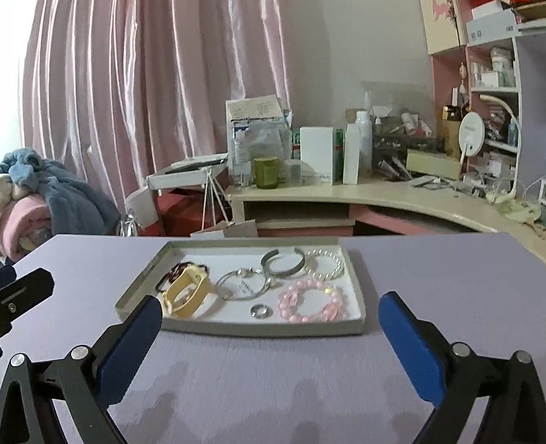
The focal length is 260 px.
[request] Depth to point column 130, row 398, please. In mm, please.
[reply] It's 181 millimeters away.
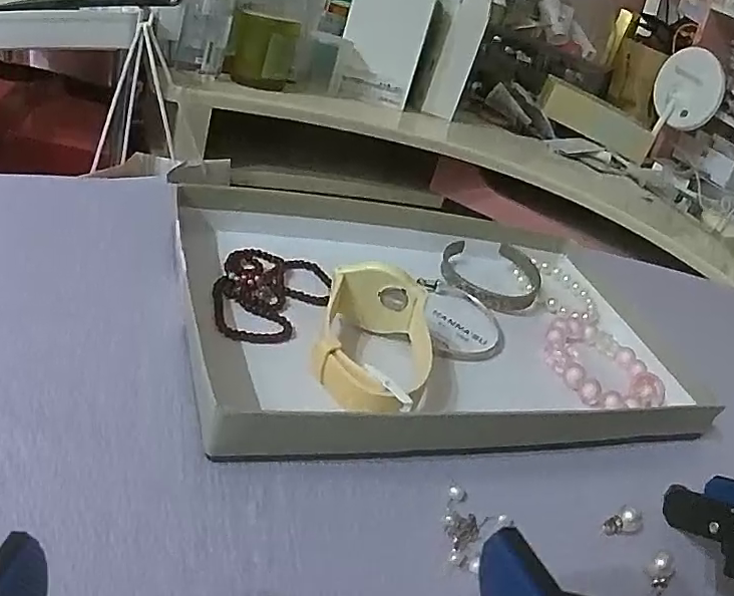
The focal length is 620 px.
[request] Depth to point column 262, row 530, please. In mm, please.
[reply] It's 196 millimeters away.
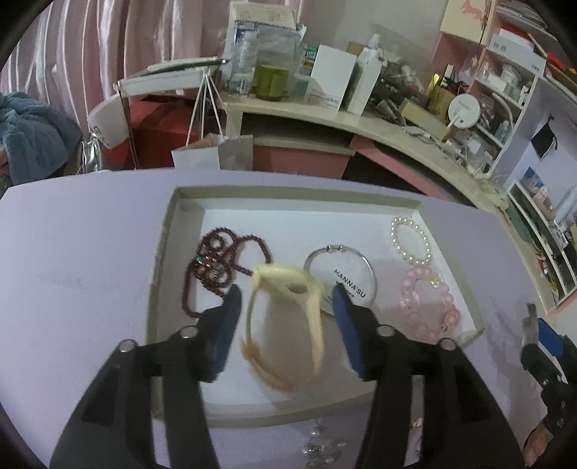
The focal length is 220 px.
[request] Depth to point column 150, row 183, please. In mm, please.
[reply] It's 219 millimeters away.
